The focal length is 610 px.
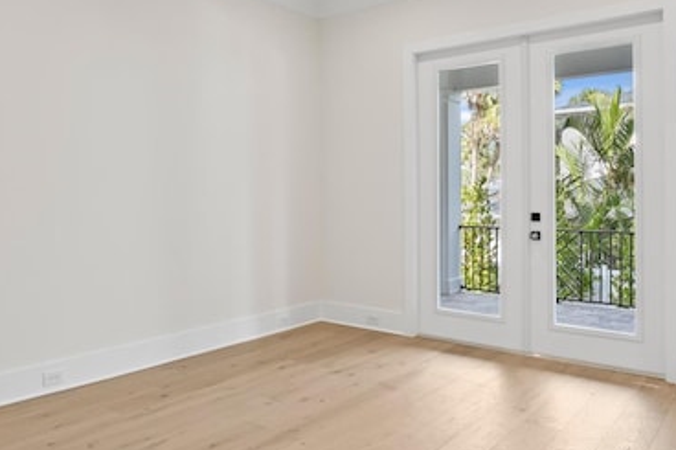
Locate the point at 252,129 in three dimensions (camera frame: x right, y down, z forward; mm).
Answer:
(-730, -812, 5054)

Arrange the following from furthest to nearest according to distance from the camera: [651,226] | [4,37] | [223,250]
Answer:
[223,250]
[651,226]
[4,37]

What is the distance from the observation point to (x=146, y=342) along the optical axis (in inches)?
166

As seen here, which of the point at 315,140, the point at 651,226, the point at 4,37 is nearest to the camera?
the point at 4,37

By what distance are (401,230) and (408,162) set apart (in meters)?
0.58

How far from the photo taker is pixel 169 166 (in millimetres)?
4368

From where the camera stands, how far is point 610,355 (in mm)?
4273

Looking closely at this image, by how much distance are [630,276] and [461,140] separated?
1.60 meters

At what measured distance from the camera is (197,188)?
458 centimetres

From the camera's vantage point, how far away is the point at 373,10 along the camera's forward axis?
5308mm

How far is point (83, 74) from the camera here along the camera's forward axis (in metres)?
3.77

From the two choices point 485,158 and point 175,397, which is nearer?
point 175,397

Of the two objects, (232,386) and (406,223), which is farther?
(406,223)

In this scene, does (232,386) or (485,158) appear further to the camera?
(485,158)

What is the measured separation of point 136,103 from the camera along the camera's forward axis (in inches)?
162

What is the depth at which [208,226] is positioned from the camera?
4677mm

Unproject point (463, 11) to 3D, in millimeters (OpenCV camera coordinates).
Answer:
(992, -1700, 4791)

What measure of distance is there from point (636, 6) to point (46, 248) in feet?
13.4

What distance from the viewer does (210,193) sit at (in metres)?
4.69

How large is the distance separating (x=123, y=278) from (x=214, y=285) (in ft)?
2.73

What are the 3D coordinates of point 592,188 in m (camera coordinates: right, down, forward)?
(1.76, -0.26, 4.32)

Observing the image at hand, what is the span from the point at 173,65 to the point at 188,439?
2.66m

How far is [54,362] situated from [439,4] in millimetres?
3893
